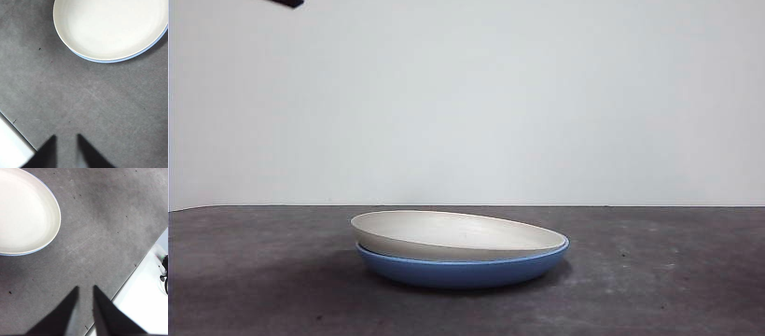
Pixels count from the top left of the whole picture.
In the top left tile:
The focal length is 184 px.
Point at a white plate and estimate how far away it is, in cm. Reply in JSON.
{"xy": [112, 25], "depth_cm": 34.1}
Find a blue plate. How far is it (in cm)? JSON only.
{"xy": [162, 36], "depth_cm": 29.0}
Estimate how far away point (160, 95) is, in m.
0.295
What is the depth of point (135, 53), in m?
0.299
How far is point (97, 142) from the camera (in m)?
0.309
